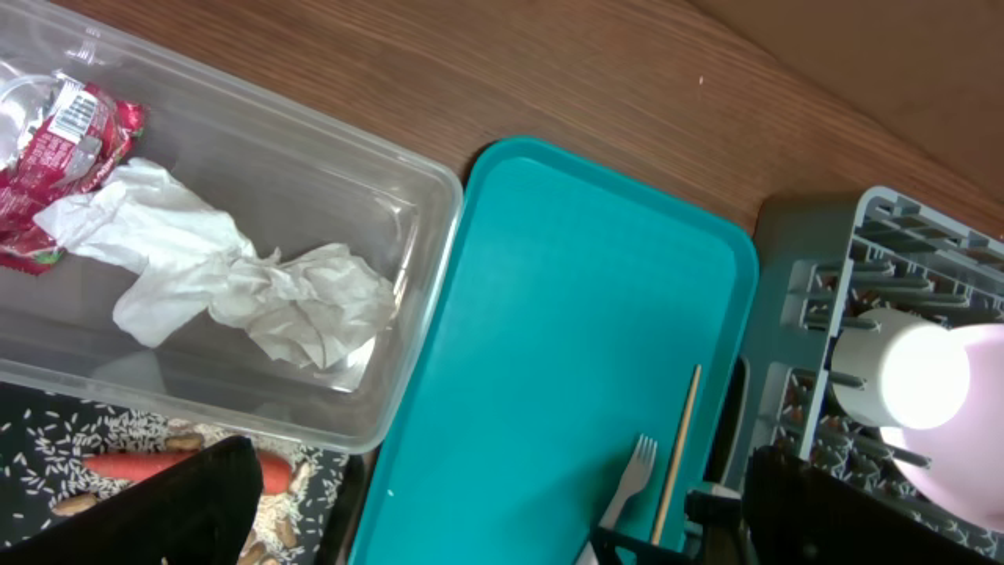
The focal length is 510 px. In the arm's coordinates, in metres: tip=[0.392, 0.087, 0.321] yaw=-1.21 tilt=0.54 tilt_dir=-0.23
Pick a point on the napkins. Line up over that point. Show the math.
Napkins: pixel (253, 291)
Going straight down, the gripper lands at: (375, 325)
Offset right in the picture ≈ -0.079 m
Offset up in the picture ≈ 0.025 m
Picture right, in the arm's axes = (cos(yaw), sin(yaw)) = (cos(-1.21), sin(-1.21)) = (0.353, -0.936)
Picture up, in the arm's axes = (-sin(yaw), cos(yaw)) = (0.936, 0.353)
Move = offset right * picture right + offset up * picture up = -0.079 * (0.353, -0.936) + 0.025 * (0.936, 0.353) = (-0.004, 0.083) m
New position = tip + move = (0.392, 0.087) + (-0.004, 0.083) = (0.388, 0.170) m
Distance to move = sqrt((-0.004)^2 + 0.083^2) = 0.083 m
Lined up before moving (within 0.02 m)? 0.083 >= 0.02, so no
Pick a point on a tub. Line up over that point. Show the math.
Tub: pixel (316, 174)
Going straight down, the gripper lands at: (375, 325)
Offset right in the picture ≈ -0.042 m
Offset up in the picture ≈ 0.111 m
Picture right, in the arm's axes = (cos(yaw), sin(yaw)) = (cos(-1.21), sin(-1.21)) = (0.353, -0.936)
Picture up, in the arm's axes = (-sin(yaw), cos(yaw)) = (0.936, 0.353)
Move = offset right * picture right + offset up * picture up = -0.042 * (0.353, -0.936) + 0.111 * (0.936, 0.353) = (0.089, 0.078) m
New position = tip + move = (0.392, 0.087) + (0.089, 0.078) = (0.481, 0.165) m
Distance to move = sqrt(0.089^2 + 0.078^2) = 0.118 m
Lined up before moving (within 0.02 m)? 0.118 >= 0.02, so no
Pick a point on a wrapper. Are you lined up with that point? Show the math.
Wrapper: pixel (63, 149)
Going straight down, the gripper lands at: (375, 325)
Offset right in the picture ≈ -0.180 m
Offset up in the picture ≈ 0.106 m
Picture right, in the arm's axes = (cos(yaw), sin(yaw)) = (cos(-1.21), sin(-1.21)) = (0.353, -0.936)
Picture up, in the arm's axes = (-sin(yaw), cos(yaw)) = (0.936, 0.353)
Move = offset right * picture right + offset up * picture up = -0.180 * (0.353, -0.936) + 0.106 * (0.936, 0.353) = (0.036, 0.206) m
New position = tip + move = (0.392, 0.087) + (0.036, 0.206) = (0.428, 0.293) m
Distance to move = sqrt(0.036^2 + 0.206^2) = 0.209 m
Lined up (within 0.02 m)? 0.209 >= 0.02, so no
